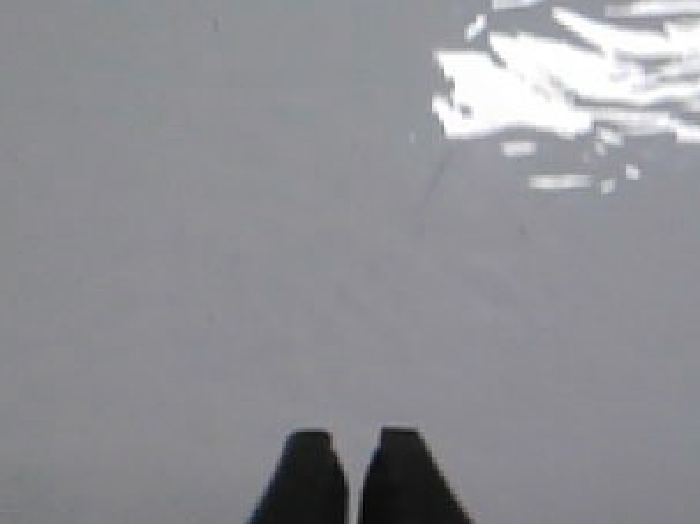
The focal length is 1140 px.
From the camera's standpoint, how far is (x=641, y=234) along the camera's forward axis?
20.9 centimetres

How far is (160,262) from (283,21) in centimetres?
5.4

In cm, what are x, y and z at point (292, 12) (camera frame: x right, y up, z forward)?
(-1.2, 5.0, 22.4)

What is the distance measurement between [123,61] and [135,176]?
2.5 cm

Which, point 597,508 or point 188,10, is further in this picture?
point 188,10

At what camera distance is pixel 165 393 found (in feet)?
0.677

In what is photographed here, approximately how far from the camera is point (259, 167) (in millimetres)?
216

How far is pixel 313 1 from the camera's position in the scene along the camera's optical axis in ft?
0.738

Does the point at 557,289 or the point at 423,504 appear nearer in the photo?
the point at 423,504

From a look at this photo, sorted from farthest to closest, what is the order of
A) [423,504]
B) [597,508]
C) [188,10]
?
1. [188,10]
2. [597,508]
3. [423,504]

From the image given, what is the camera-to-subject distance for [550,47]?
219 mm

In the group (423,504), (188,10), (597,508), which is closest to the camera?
(423,504)

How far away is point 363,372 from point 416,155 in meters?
0.042

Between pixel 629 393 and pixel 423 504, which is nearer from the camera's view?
pixel 423 504

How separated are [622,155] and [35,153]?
0.112 m

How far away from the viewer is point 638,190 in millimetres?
211

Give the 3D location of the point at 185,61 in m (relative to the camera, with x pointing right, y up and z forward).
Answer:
(-0.032, 0.040, 0.223)

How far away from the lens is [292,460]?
0.103 meters

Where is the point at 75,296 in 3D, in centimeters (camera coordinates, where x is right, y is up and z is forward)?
(-5.1, -0.6, 21.1)

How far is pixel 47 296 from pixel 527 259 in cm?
8.9

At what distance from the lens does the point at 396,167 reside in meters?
0.214

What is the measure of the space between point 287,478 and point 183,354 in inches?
4.30

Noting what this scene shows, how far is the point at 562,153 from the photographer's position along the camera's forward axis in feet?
0.700
